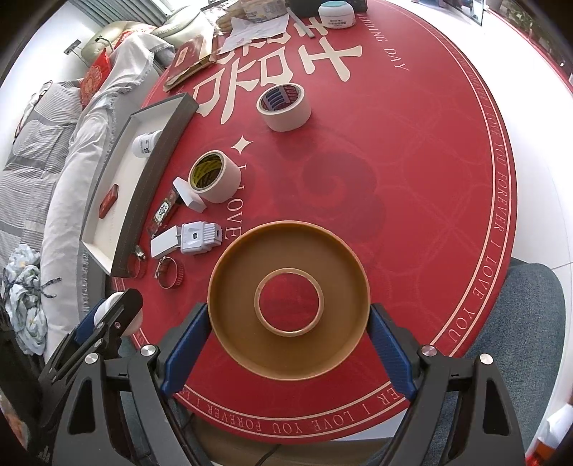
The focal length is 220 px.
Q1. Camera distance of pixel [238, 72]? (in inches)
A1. ~10.8 inches

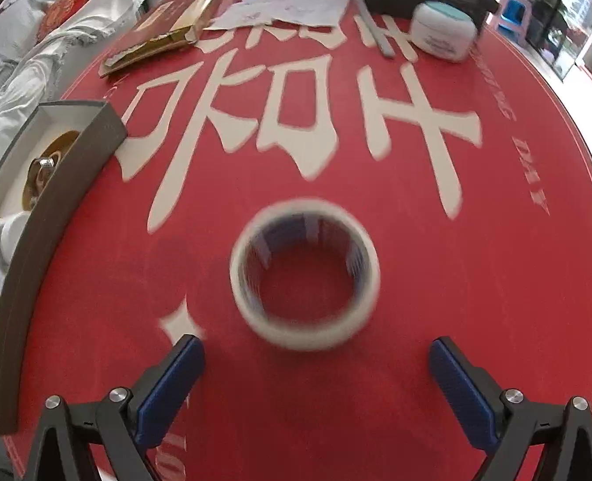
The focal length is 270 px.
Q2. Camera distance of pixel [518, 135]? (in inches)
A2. ~6.0 inches

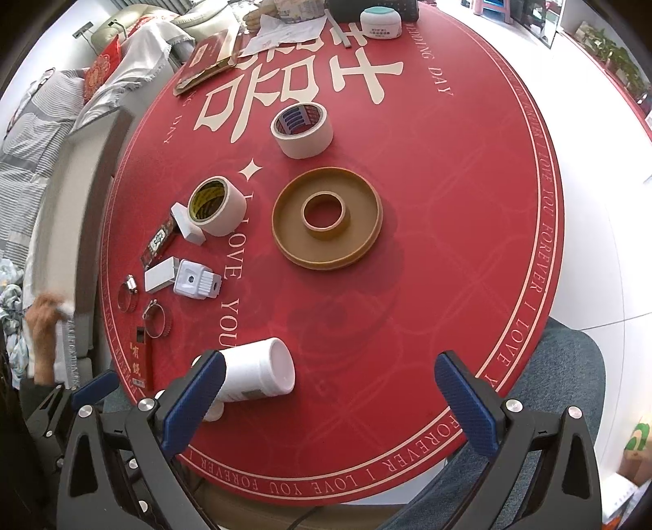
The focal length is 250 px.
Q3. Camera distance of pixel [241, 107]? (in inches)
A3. ~10.1 inches

